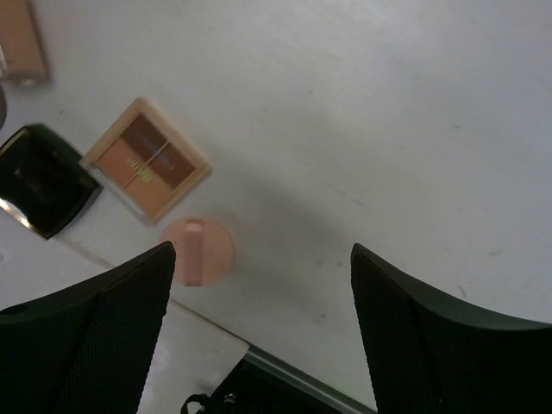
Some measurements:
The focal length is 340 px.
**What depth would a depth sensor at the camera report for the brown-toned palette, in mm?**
241 mm or so.

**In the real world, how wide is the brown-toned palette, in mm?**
It's about 69 mm across.

